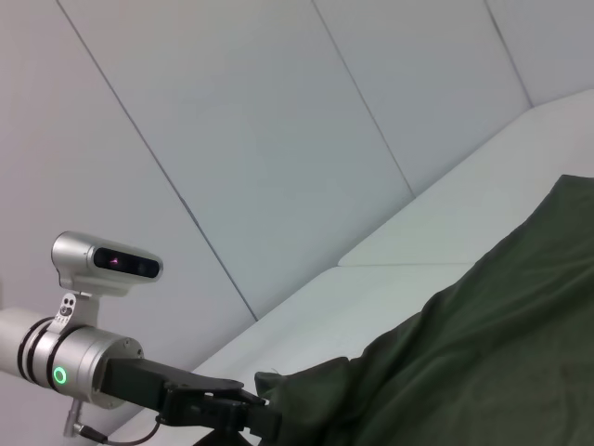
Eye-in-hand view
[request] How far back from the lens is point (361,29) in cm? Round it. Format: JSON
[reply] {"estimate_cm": 103}
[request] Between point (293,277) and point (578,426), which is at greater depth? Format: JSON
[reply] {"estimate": "point (293,277)"}
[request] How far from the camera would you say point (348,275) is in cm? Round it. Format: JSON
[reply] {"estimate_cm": 87}
